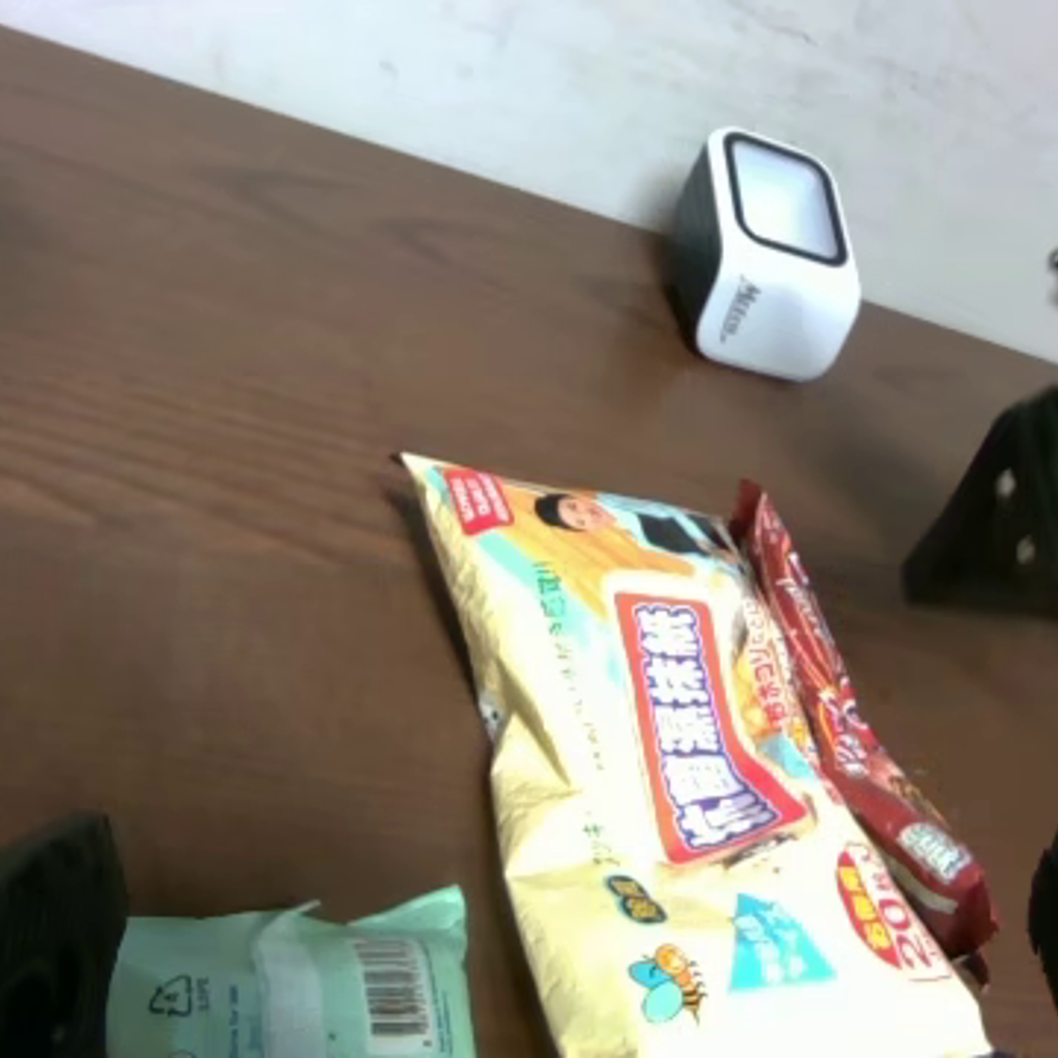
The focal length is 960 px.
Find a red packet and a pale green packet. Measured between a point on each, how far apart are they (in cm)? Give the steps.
Red packet: pixel (936, 871), depth: about 27.5 cm
Pale green packet: pixel (268, 983), depth: about 19.2 cm
Offset in the image plane: about 16.7 cm
Depth offset = 27.5 - 19.2 = 8.3 cm
Total distance = sqrt(offset in the image plane^2 + depth offset^2) = sqrt(16.7^2 + 8.3^2) = 18.6 cm
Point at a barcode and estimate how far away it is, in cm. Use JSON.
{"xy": [386, 956], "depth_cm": 20.7}
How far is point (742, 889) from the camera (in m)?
0.241
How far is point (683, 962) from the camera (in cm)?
21.7
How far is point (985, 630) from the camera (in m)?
0.431
